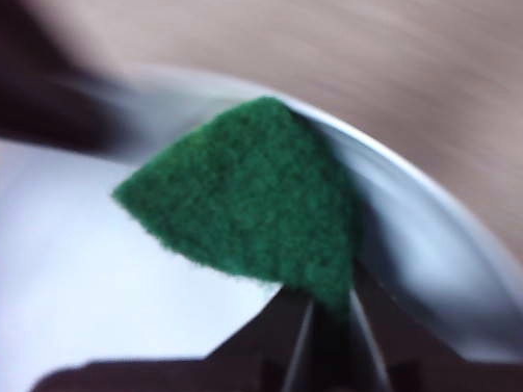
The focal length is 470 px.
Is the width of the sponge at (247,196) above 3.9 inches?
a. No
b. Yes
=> a
